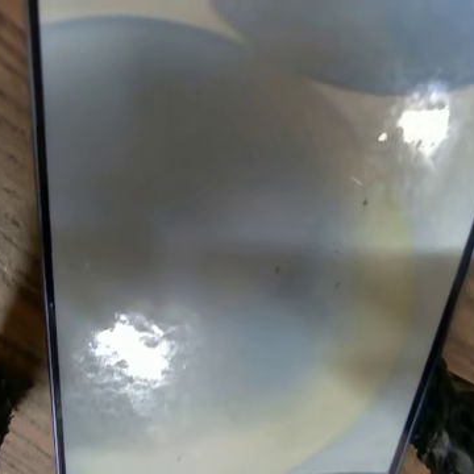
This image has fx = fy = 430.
Prompt: Horizontal and vertical move so the jaws point at the phone located at (277, 136)? In cm, please. Use signs: + is left and up.
Response: (-1.1, 5.5)

Prompt: From the fingertips, how far forward (along the gripper axis) is the phone located at (277, 136)? In cm, please.
Response: 0.5

